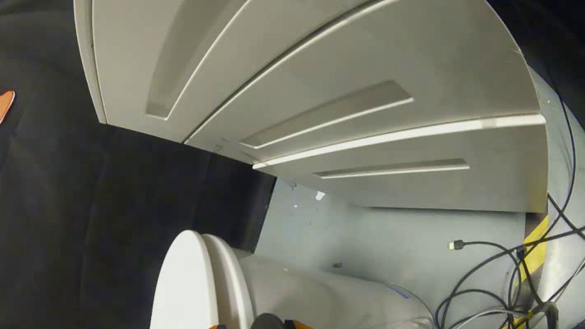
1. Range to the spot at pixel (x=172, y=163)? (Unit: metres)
0.922 metres.
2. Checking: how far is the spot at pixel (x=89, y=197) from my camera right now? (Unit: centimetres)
73.4 centimetres.
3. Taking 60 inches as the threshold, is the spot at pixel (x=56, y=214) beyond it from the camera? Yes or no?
No.
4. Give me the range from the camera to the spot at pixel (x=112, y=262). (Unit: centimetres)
77.6 centimetres.
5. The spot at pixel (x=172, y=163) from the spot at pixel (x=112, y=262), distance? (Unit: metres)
0.497 metres.
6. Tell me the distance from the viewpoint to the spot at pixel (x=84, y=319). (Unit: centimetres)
65.7 centimetres.
